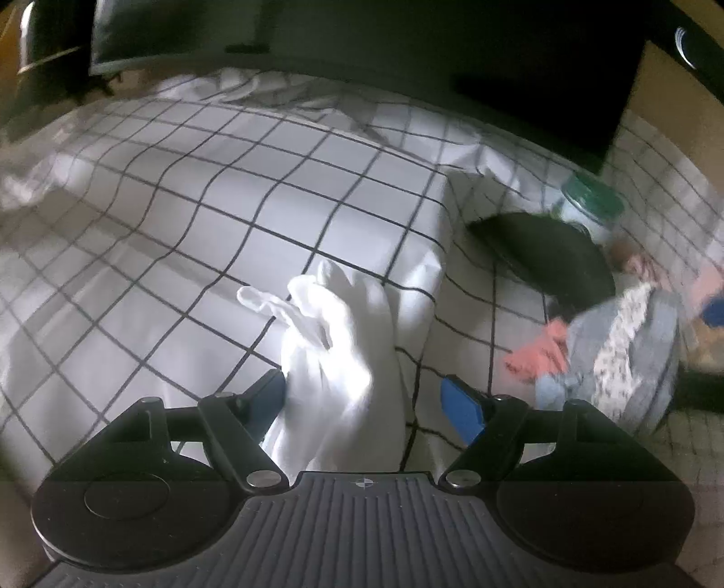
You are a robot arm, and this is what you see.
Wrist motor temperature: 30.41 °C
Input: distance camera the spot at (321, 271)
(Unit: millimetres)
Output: Depth: 195 mm.
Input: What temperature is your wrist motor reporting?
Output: 30.41 °C
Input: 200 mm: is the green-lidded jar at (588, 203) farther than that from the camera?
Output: yep
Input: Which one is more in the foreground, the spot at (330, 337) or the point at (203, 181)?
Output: The nearer one is the spot at (330, 337).
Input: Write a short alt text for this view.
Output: A black gripper with blue-tipped fingers faces a crumpled white cloth or tissue on a white checked covering.
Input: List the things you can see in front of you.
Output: Crumpled white cloth or tissue, checked cloth, green-lidded container, dark rounded object, grey and reddish fabric, dark screen-like panel
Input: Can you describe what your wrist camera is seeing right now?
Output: I see a surface covered with a wrinkled white cloth that has a dark grid pattern, with a crumpled white cloth or tissue standing up near my gripper. To the right are a dark, flat, rounded object, a container with a green lid, and some bunched fabric in grey and reddish-pink. A large dark panel that looks like a screen runs along the back.
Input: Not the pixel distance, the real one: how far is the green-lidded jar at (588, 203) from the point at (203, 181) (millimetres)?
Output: approx 338 mm
